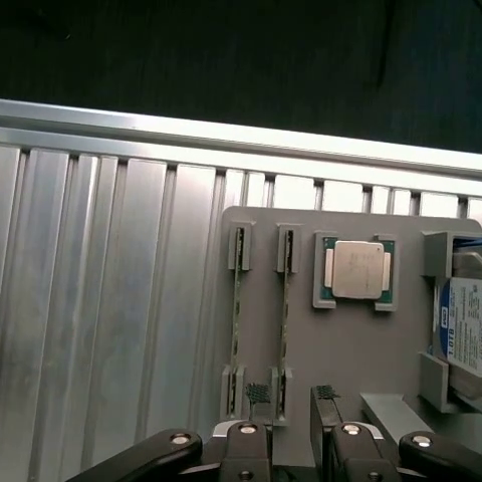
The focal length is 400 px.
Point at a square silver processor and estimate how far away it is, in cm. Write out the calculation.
Location: (358, 260)
Endpoints: (356, 298), (359, 241)
Size in pixels = √((359 - 356)² + (298 - 241)²) = 57 px
Actual size ≈ 4.3 cm
Distance from the camera = focal length · actual size / size in pixels = 400 · 4.3 / 57 = 30.2 cm
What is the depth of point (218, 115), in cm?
116.8
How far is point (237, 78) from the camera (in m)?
1.179
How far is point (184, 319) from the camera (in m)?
0.312
